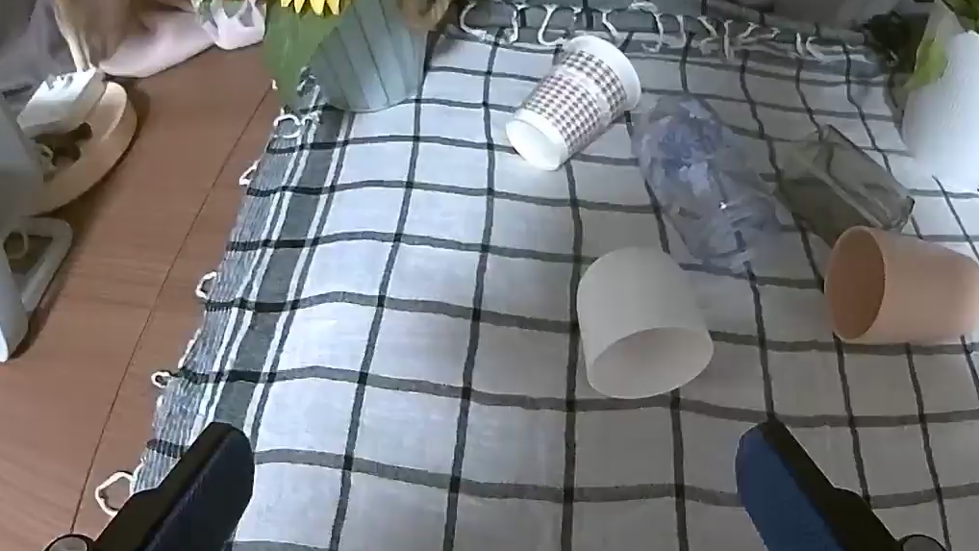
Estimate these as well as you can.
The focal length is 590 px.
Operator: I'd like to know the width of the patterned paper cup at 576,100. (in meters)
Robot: Approximately 0.061 meters
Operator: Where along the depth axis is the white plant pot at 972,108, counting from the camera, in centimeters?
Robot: Approximately 37.0 centimeters
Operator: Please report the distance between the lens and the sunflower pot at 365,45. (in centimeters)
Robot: Approximately 44.1 centimeters
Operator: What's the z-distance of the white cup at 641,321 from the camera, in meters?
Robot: Approximately 0.283 meters
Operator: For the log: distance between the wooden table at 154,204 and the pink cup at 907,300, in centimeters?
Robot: Approximately 56.8 centimeters
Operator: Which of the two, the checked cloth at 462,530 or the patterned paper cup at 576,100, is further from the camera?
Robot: The patterned paper cup
